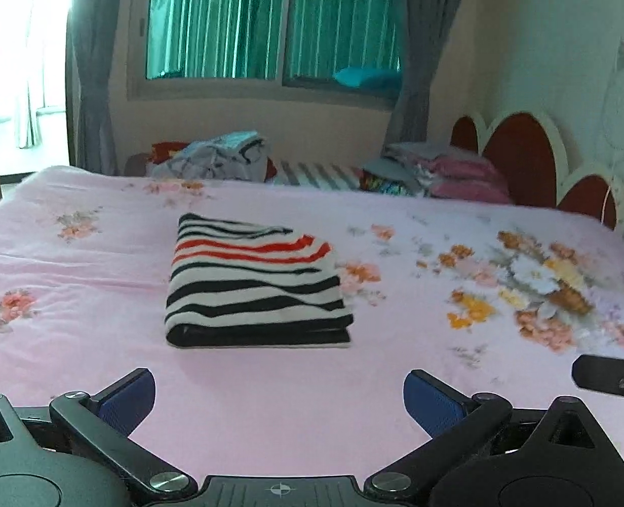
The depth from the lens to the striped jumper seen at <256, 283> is 45.7 cm.
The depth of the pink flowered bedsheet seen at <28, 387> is 29.6 cm.
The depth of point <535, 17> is 147.4 cm.
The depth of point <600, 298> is 65.9 cm.
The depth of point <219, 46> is 270.8 cm.
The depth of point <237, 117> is 207.1 cm.
